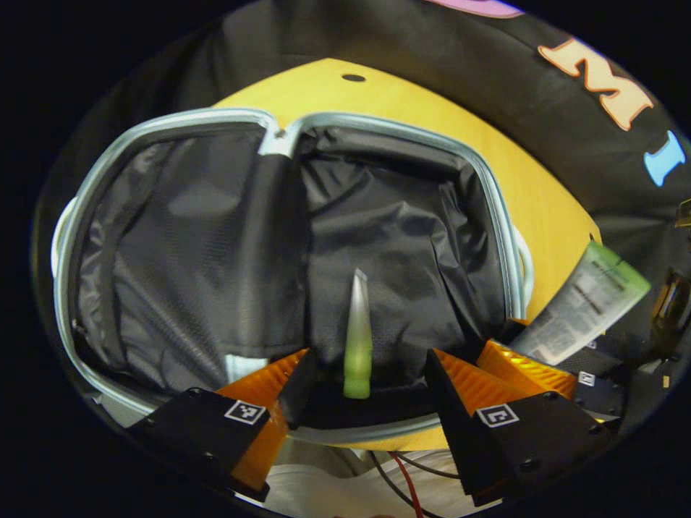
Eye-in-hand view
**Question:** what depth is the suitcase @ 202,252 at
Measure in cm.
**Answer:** 15.3cm from the camera.

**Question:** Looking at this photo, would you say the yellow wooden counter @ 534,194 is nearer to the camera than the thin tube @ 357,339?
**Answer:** No.

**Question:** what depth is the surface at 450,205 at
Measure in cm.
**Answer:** The camera is 26.6cm from the surface at 450,205.

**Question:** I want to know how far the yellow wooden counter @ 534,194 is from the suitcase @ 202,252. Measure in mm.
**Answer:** 587mm

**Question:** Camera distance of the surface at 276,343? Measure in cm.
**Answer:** Around 13.3cm.

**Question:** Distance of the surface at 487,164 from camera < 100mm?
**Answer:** No.

